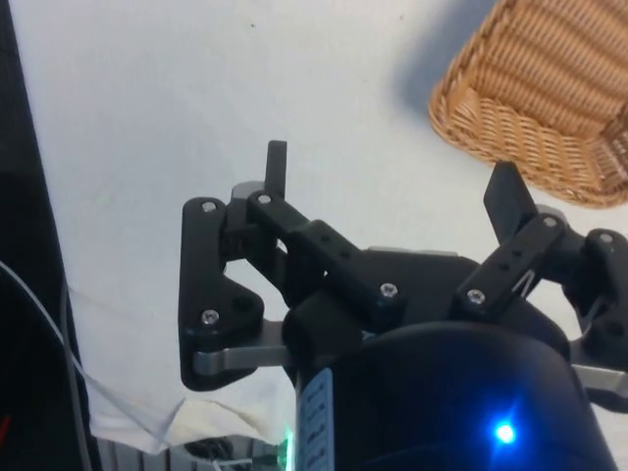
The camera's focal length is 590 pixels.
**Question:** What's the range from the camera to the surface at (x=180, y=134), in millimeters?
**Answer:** 531 millimeters.

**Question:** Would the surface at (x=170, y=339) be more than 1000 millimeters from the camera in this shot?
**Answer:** Nope.

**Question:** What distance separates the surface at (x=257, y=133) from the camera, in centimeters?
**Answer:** 52.8 centimeters.

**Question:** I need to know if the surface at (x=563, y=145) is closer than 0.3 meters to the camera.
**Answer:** Nope.

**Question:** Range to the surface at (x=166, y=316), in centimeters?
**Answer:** 69.6 centimeters.

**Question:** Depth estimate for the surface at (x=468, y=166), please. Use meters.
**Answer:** 0.546 meters.

